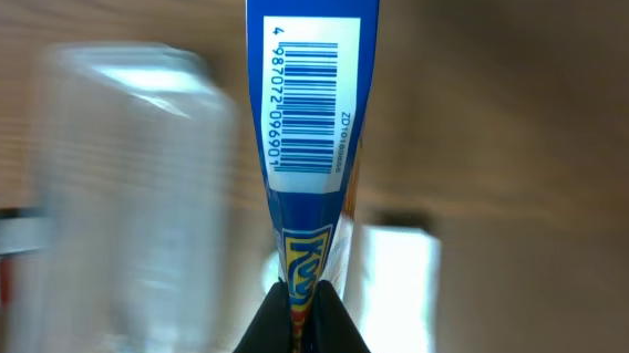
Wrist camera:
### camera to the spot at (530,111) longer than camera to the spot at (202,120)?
Nope

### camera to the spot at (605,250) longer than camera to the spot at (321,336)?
Yep

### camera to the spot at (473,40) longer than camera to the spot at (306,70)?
Yep

